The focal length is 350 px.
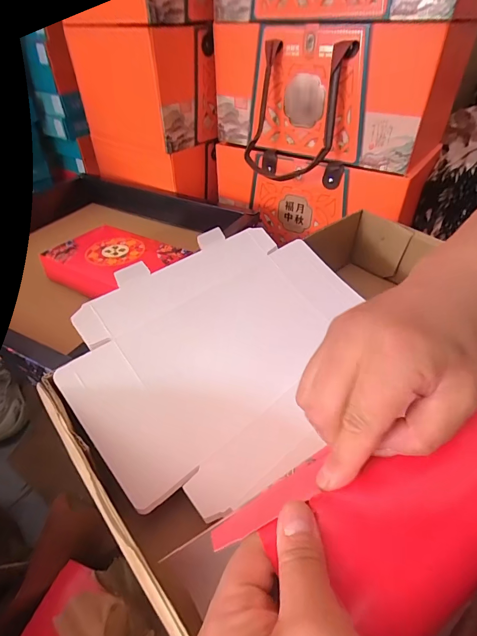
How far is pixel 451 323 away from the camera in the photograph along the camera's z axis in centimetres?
15.4

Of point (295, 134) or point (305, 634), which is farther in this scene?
point (295, 134)

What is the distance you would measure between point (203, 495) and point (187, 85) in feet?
2.106

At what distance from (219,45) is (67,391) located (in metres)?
0.643

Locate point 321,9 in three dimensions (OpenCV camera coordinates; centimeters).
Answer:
(11.2, -41.9, 47.8)

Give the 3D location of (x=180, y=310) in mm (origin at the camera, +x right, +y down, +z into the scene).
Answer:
(-56, -8, 346)

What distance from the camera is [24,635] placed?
466 mm

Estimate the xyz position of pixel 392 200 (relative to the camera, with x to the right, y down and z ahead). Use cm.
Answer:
(25.5, -19.5, 58.5)

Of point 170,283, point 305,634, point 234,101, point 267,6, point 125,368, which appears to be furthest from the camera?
point 234,101

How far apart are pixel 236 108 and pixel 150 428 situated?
0.586 meters

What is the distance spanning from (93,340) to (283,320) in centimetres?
18.6

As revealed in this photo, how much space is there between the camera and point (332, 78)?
516 millimetres

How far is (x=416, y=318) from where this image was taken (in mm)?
157

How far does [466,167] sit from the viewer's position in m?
0.622

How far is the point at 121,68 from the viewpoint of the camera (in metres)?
0.595

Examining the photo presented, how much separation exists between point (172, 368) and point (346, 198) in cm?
46.7

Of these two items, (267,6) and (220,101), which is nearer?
(267,6)

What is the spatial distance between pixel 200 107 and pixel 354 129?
283mm

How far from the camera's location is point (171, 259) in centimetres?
51.8

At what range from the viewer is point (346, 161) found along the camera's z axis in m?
0.577

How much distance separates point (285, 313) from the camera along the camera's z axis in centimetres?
37.7

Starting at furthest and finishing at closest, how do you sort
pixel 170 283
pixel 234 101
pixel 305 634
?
pixel 234 101, pixel 170 283, pixel 305 634

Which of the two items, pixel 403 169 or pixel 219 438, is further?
pixel 403 169
